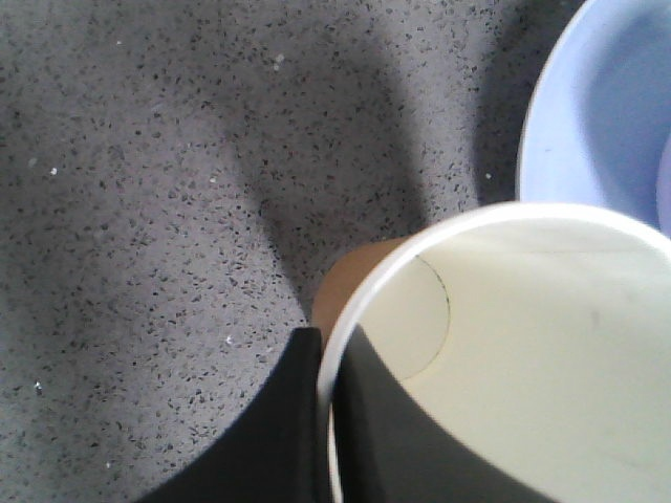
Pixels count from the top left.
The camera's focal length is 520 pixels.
Q1. What's the distance to the surface at <515, 101> from the camera position in centimetres? Roughly is fine.
A1. 23 cm

Q2. What's the distance to the surface at <22, 281> from the camera position in centimetres? Roughly is fine.
A2. 21 cm

Q3. What's the distance to the surface at <123, 50> from the camera position in centimetres? Roughly is fine.
A3. 22 cm

Q4. What's the distance to the surface at <78, 169> from the camera position in centimetres? Roughly is fine.
A4. 21 cm

Q5. What's the distance to the surface at <452, 369> from the camera position in centimetres? Roughly is fine.
A5. 20 cm

Q6. What's the distance to the surface at <212, 446> from the camera position in centimetres? Roughly is fine.
A6. 7 cm

Q7. Is distance camera to the surface at <556, 268> smaller than 10 cm?
A7. No

